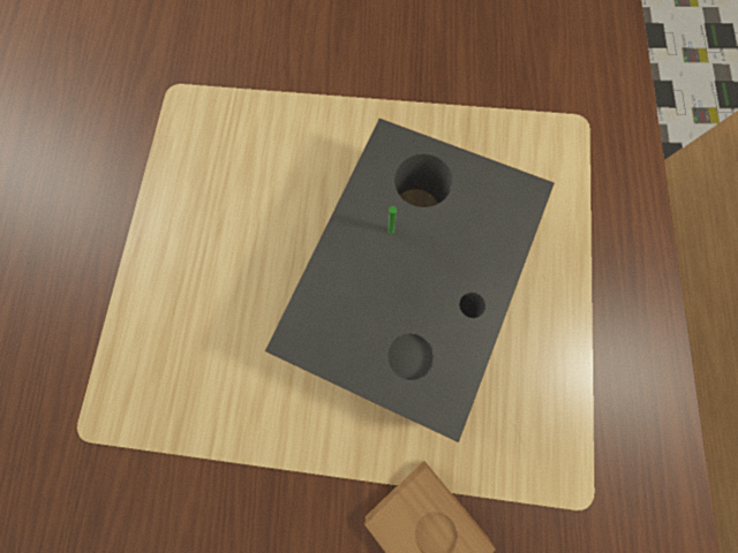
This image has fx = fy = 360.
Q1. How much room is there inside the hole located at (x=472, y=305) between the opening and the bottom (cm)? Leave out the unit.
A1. 2.3

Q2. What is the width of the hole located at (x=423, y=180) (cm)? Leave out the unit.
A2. 4.1

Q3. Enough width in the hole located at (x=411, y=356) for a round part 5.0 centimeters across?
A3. no

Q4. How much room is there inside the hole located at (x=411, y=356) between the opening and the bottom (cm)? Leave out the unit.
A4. 0.7

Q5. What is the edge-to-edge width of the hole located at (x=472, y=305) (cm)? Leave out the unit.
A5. 1.7

